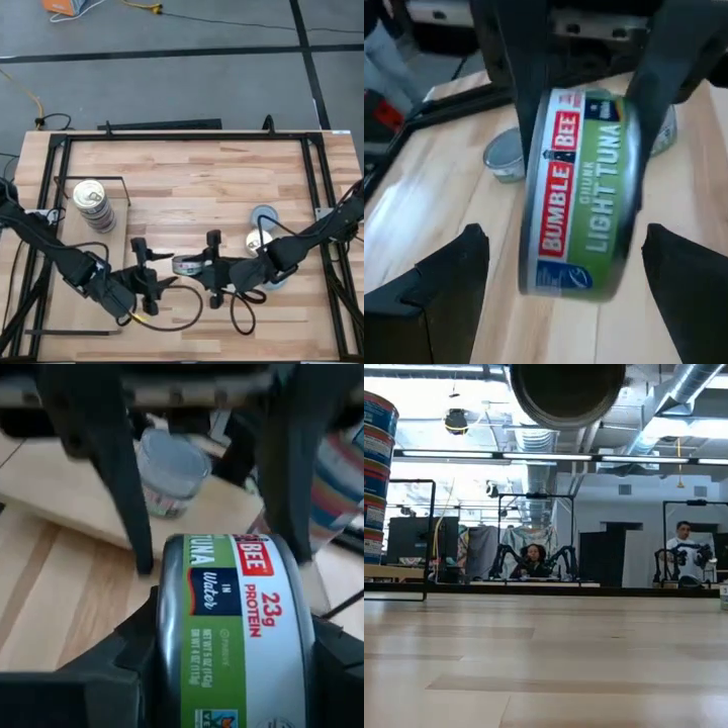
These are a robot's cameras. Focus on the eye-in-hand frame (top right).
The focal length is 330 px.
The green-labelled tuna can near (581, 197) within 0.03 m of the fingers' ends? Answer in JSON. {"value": true}
